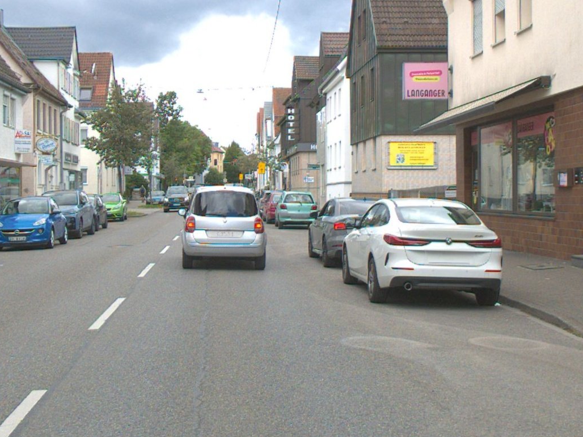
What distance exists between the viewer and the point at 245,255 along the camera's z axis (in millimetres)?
17188

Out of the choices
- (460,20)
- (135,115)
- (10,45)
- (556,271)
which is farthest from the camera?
(135,115)

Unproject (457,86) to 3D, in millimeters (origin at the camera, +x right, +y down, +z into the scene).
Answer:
(4581, -3487, 25556)

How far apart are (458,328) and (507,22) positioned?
1208 centimetres

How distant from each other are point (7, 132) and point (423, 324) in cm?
3109

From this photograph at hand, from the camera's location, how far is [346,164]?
48.5m

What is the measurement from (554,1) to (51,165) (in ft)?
112

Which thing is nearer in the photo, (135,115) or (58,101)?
(58,101)

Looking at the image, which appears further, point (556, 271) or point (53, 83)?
point (53, 83)

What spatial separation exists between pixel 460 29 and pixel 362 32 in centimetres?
1697

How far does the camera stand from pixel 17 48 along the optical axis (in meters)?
52.4

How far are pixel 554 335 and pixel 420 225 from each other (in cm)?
255

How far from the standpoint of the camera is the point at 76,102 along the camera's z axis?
193 feet

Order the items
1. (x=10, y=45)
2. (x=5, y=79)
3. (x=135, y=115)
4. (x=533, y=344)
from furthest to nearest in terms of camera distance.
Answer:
(x=135, y=115), (x=10, y=45), (x=5, y=79), (x=533, y=344)

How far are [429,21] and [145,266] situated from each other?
2355cm

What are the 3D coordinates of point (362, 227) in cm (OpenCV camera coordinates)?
(114, 13, 1491)

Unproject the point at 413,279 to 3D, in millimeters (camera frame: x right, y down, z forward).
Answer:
(1618, 763, 12303)

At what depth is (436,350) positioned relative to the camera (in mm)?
9186

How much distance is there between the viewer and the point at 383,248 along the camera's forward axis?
12769 millimetres

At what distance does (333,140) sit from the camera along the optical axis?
5363cm

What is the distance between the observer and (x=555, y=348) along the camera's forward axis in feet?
31.3

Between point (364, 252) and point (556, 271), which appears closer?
point (364, 252)

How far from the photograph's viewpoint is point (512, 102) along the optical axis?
20721mm
